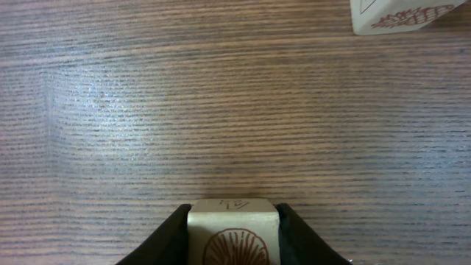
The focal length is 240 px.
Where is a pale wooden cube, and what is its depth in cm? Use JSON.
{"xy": [232, 224], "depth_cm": 7.5}
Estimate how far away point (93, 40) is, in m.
0.108
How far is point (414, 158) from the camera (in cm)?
10.4
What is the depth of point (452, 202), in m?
0.104
